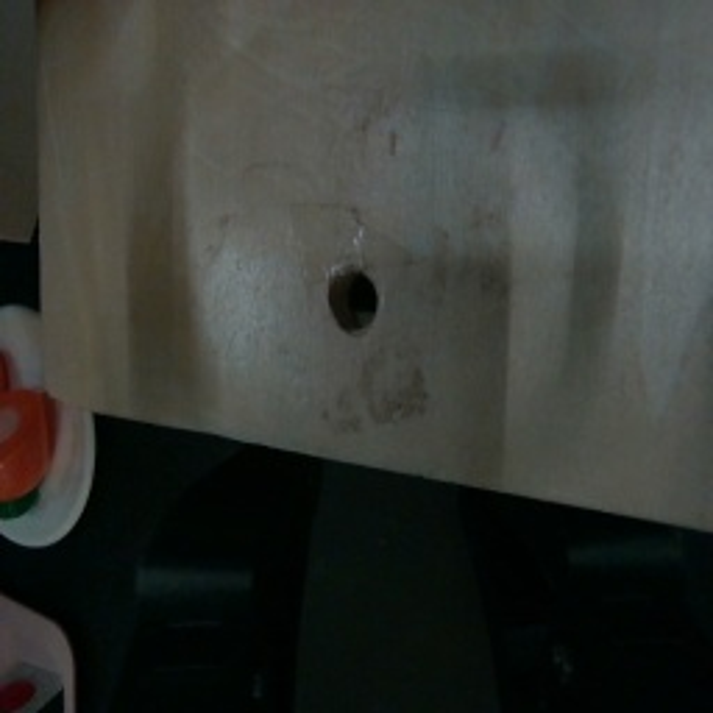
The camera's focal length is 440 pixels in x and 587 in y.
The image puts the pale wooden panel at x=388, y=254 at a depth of 7.4cm.
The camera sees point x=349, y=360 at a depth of 7.8cm.
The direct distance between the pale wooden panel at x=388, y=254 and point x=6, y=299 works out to 29.3cm.
